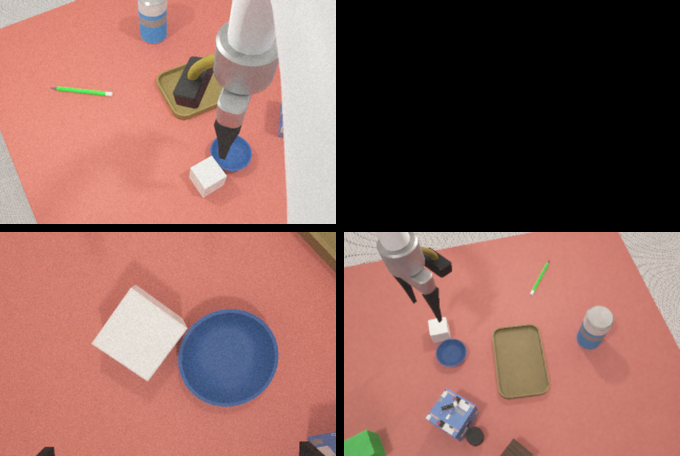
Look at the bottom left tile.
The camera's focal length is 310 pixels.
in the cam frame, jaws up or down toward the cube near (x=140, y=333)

Up.

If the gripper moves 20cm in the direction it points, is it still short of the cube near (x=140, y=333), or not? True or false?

False.

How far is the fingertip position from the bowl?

16.2cm.

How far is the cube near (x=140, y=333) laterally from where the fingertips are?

Left by 2.3cm.

